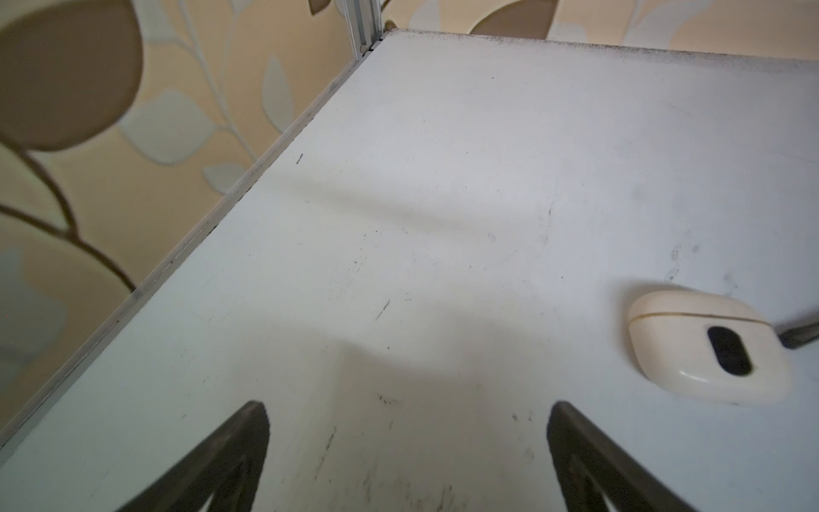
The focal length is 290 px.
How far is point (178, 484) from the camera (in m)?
0.062
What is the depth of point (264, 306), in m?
0.173
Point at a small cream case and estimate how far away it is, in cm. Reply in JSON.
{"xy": [709, 349], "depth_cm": 11.8}
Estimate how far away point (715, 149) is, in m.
0.211
